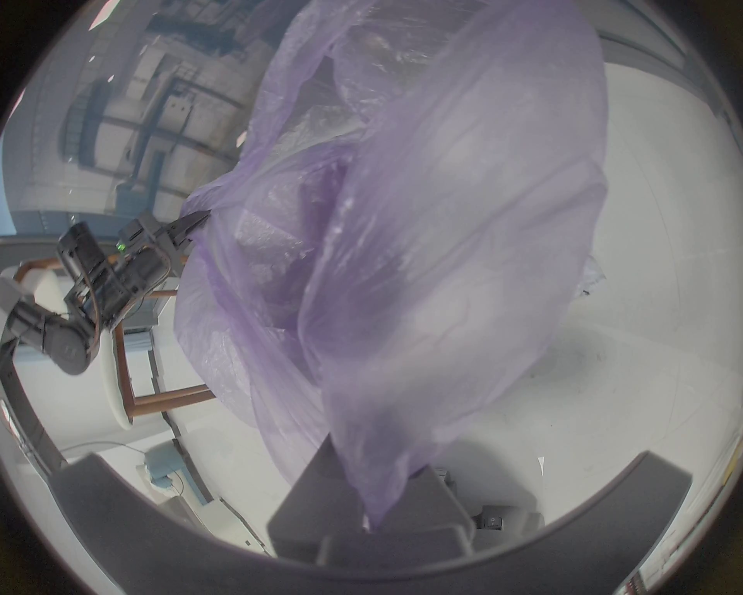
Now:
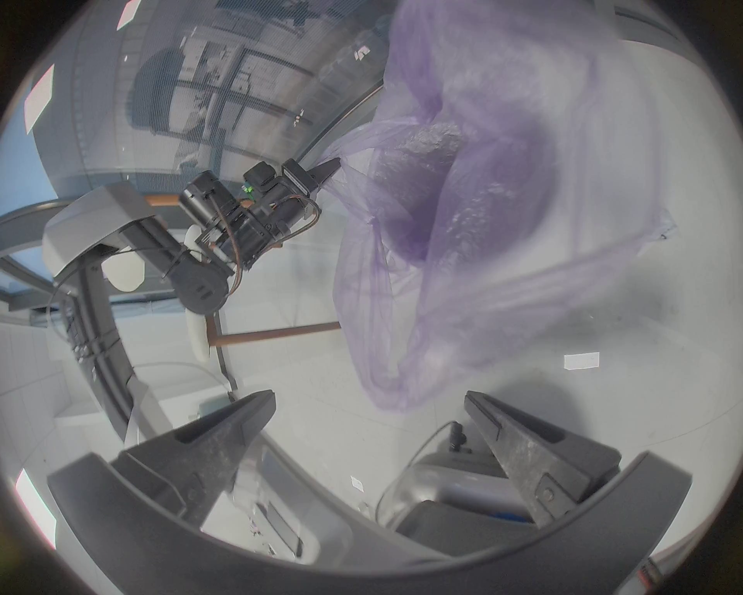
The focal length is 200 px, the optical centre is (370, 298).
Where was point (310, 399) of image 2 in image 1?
[249, 451]
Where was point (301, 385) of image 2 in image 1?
[237, 437]
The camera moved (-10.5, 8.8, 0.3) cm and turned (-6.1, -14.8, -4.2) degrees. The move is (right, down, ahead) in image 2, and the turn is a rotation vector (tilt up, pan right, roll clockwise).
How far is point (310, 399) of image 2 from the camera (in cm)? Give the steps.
Match in image 1: (249, 451)
Lens distortion: too large to triangulate
Estimated depth ≈ 82.8 cm
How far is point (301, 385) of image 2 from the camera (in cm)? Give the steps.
Match in image 1: (237, 437)
Lens distortion: too large to triangulate
Estimated depth ≈ 87.6 cm
